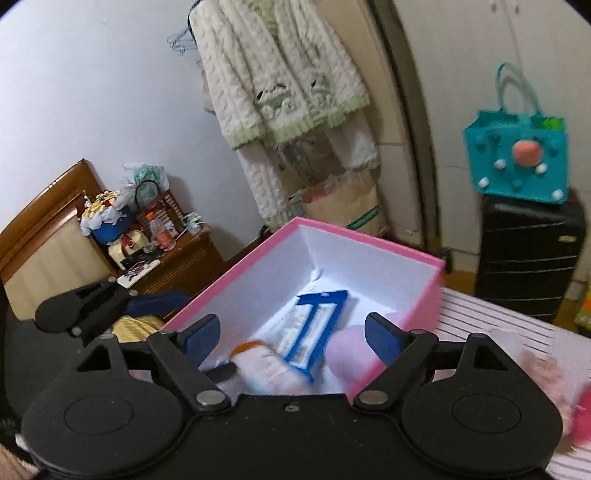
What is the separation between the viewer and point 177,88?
1122mm

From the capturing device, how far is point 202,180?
1.39m

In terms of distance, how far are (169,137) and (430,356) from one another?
4.757 feet

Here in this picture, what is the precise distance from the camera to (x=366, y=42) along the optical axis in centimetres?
77.3

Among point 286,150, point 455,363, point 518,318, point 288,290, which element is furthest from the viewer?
point 286,150

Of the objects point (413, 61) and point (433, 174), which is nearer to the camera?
point (413, 61)

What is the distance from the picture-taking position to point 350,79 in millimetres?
819

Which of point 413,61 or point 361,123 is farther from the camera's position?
point 361,123

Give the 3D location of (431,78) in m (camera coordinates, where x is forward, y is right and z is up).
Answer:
(0.643, 0.439, 0.559)

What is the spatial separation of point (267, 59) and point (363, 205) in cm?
68.3

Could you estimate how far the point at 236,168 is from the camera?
1.48 meters

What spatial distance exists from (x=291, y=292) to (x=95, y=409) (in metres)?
0.35

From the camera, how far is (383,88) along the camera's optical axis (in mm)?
883

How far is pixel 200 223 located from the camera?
1138 millimetres

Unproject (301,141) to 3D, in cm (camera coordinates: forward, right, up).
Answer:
(131.5, 5.3, 58.8)

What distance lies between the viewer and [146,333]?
892mm

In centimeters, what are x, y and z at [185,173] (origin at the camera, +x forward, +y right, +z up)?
(131.7, -55.2, 43.8)

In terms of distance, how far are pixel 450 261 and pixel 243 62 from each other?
1120 millimetres

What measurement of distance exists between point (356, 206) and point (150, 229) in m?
0.90

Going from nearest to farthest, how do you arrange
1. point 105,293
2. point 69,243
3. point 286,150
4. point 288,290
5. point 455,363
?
point 455,363, point 105,293, point 288,290, point 69,243, point 286,150

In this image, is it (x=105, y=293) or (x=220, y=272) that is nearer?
(x=105, y=293)

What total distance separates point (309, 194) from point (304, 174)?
12.60 inches

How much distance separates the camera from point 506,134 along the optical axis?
0.46 meters
